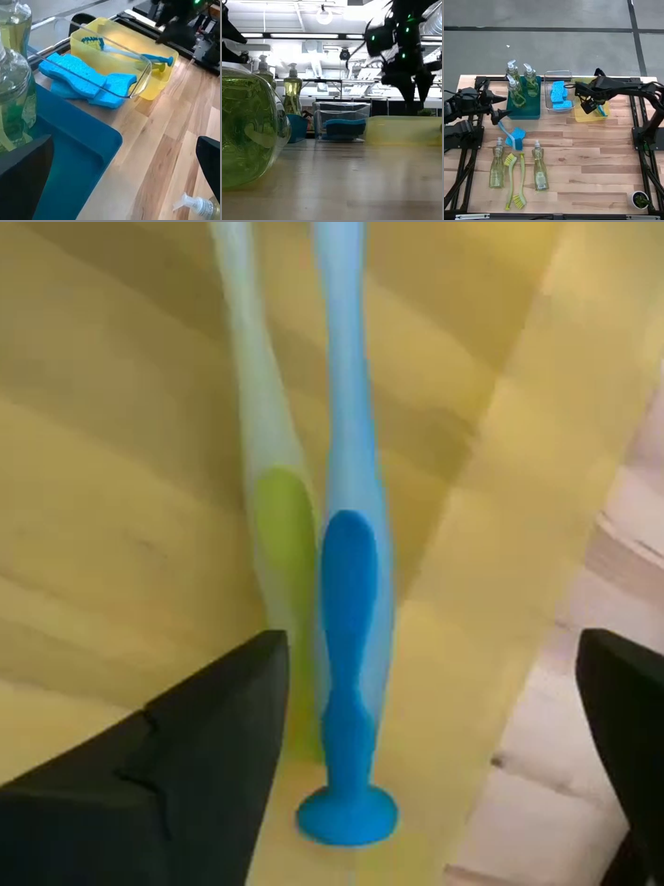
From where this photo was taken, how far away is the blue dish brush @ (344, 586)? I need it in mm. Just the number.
168
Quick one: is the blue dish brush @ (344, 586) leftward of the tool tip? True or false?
True
